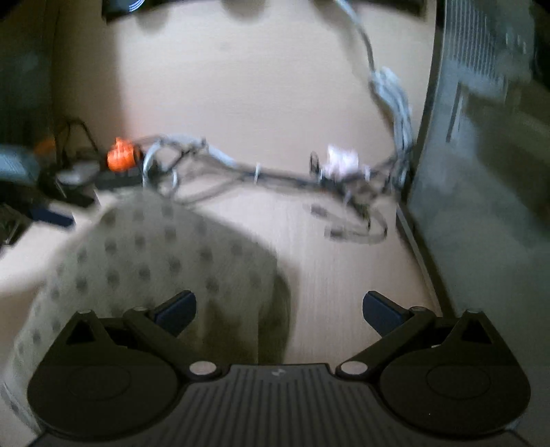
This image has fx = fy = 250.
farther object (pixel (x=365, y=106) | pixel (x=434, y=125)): Pixel (x=365, y=106).
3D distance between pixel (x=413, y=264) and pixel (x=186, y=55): 412 mm.
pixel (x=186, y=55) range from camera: 294 mm.
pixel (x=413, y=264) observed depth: 267 mm.
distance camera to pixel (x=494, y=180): 146 mm.
